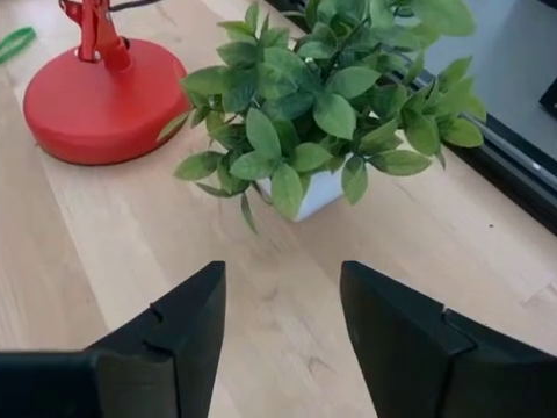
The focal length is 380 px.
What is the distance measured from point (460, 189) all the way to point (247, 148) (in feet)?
0.620

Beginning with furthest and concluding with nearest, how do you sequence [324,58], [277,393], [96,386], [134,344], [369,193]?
[369,193]
[277,393]
[324,58]
[134,344]
[96,386]

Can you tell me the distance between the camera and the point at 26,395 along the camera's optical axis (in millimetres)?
34

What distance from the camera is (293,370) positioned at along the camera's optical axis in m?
0.223

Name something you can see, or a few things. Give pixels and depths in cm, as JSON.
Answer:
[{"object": "small potted plant", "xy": [319, 98], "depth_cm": 16.5}]

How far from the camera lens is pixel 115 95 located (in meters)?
0.307

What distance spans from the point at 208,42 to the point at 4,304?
1.025 ft

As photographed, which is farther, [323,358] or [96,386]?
[323,358]

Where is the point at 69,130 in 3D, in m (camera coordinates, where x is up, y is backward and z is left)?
(0.062, -0.285, 0.167)

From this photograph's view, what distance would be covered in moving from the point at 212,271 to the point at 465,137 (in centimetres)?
15.3

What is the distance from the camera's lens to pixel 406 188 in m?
0.302

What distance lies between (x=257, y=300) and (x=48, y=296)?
139 mm

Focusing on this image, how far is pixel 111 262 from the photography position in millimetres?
253

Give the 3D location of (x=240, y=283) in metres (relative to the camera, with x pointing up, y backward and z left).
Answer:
(-0.050, -0.251, 0.026)

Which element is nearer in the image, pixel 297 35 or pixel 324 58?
pixel 324 58

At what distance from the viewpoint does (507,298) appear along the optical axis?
25.6cm

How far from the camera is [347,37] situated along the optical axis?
180 mm

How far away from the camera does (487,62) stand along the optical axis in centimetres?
177.2
